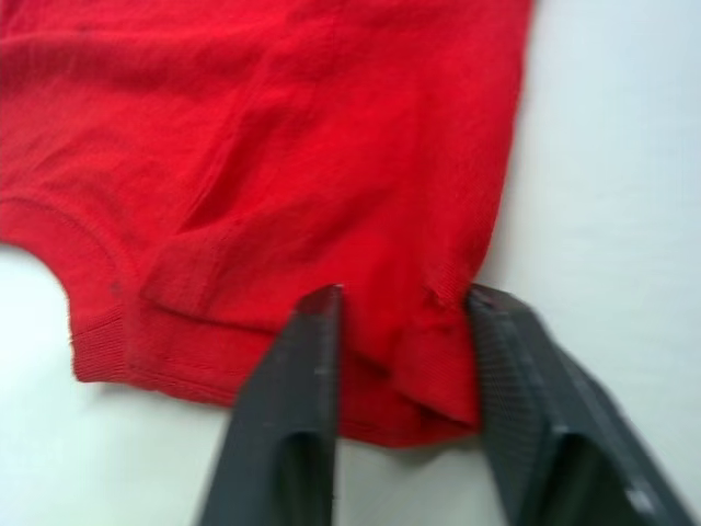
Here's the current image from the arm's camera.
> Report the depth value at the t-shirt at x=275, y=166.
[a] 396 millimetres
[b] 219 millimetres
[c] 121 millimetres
c
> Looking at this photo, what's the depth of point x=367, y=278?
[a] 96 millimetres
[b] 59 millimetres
a
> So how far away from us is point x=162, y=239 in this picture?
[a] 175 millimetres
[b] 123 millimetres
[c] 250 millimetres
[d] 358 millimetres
b
